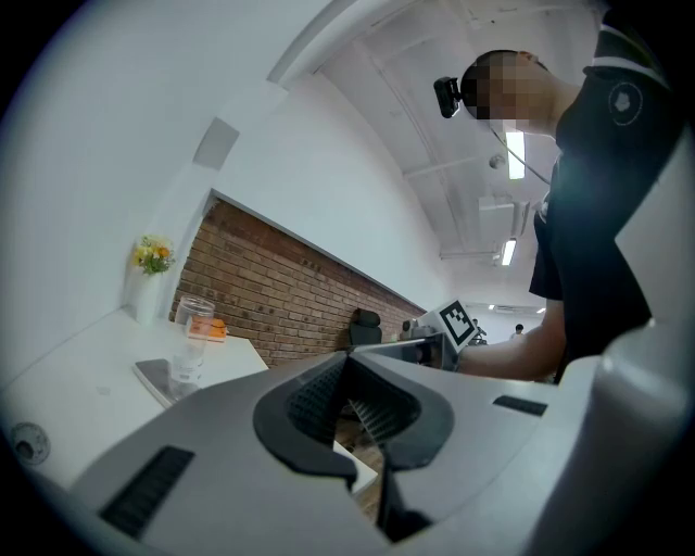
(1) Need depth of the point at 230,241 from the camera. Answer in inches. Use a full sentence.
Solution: The distance between the lens and the point at 230,241 is 32.3 in.
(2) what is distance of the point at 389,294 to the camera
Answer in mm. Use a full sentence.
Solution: Looking through the camera, the point at 389,294 is about 2021 mm away.
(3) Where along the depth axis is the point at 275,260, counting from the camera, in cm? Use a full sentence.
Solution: The point at 275,260 appears at a camera distance of 101.8 cm.
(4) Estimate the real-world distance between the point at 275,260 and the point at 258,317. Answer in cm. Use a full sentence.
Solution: As the crow flies, the point at 275,260 to the point at 258,317 is 38.4 cm.
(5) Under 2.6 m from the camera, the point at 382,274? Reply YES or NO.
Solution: YES
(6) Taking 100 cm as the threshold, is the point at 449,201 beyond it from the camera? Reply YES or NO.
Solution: YES
